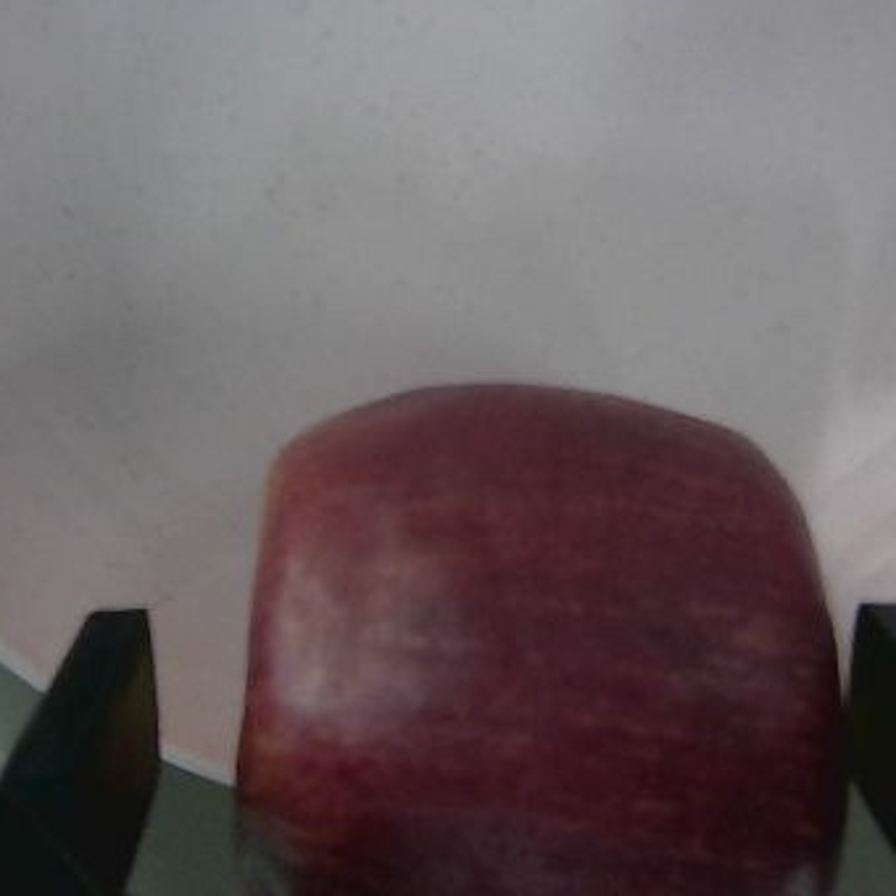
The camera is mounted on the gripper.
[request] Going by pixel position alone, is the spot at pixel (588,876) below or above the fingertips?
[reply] Below.
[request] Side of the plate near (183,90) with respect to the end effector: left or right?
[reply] Left.
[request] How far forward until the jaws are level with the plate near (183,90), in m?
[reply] 0.014 metres.
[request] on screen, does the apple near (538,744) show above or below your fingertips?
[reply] Below.
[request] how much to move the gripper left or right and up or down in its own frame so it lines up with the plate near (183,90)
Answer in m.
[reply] 0.041 metres left, then 0.070 metres up.
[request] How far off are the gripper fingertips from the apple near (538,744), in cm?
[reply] 4.1 centimetres.
